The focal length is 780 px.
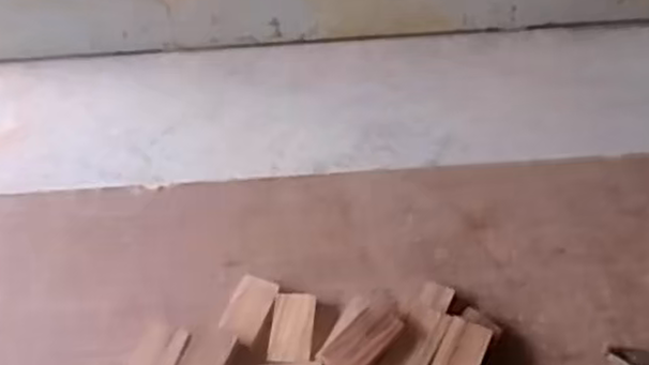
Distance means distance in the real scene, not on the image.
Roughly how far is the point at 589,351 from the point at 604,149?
4.629 feet

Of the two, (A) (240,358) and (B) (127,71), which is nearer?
(A) (240,358)

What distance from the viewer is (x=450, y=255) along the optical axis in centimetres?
90.5

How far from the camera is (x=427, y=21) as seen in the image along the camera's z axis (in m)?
2.179

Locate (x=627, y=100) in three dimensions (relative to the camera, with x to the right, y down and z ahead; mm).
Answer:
(834, -227, 2112)

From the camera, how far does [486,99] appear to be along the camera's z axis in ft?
6.928

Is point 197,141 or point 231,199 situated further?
point 197,141

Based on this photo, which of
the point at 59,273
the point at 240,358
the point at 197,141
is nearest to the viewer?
the point at 240,358

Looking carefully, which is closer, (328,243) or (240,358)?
(240,358)

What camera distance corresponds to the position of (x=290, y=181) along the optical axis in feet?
3.144

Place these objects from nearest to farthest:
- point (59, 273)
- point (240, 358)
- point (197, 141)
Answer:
point (240, 358) < point (59, 273) < point (197, 141)

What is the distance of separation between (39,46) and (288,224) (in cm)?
150.6

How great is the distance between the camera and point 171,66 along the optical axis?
2117mm

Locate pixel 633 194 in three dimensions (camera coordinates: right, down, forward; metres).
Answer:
(0.374, 0.014, 0.926)

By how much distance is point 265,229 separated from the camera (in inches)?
36.70

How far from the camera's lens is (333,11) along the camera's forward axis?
2166 mm

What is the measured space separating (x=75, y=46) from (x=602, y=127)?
145.3cm

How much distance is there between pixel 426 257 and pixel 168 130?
1219 millimetres

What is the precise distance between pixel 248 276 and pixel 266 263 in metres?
0.034

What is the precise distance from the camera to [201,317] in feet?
2.850

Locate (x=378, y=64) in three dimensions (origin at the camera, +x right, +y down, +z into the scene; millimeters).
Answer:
(150, -324, 2153)

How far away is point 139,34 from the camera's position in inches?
85.25

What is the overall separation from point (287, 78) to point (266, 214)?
1190mm
